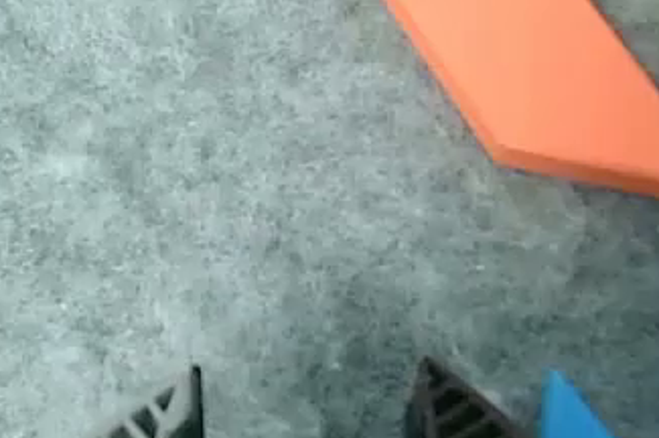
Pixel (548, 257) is 0 mm above the table.
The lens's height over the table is 150 mm.
